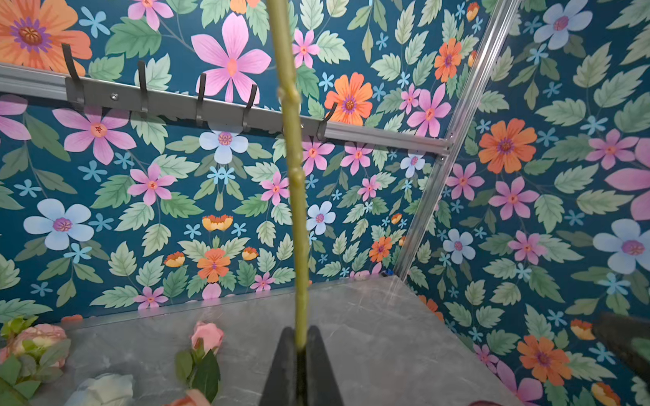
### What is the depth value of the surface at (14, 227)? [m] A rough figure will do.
Estimated at 0.37 m.

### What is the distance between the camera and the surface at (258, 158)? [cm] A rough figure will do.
Somewhere near 51 cm.

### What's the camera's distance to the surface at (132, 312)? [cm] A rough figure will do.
Roughly 49 cm from the viewpoint.

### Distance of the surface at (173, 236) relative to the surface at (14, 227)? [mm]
Estimated: 224 mm.

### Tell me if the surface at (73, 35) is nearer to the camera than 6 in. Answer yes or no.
No

